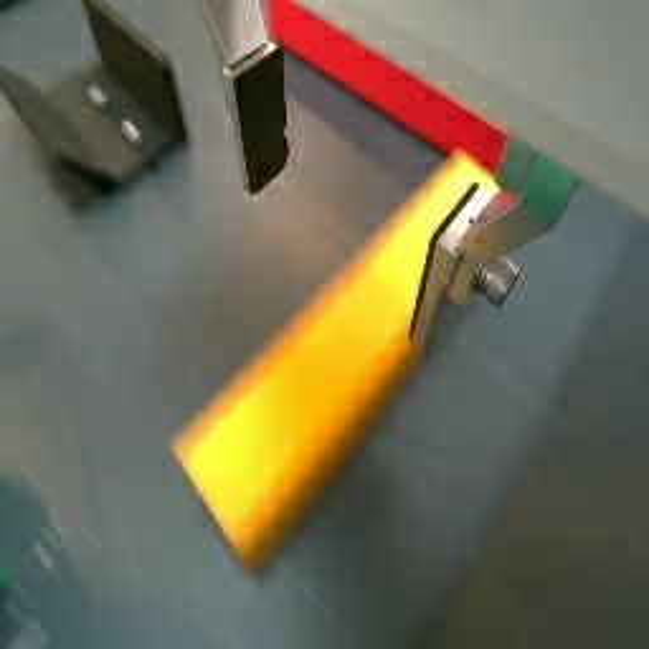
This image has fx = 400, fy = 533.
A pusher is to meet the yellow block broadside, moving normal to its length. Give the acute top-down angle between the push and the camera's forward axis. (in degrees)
45
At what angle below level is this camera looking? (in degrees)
55
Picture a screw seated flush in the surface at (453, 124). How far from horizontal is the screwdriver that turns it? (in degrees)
1
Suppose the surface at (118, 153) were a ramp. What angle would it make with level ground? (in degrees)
0
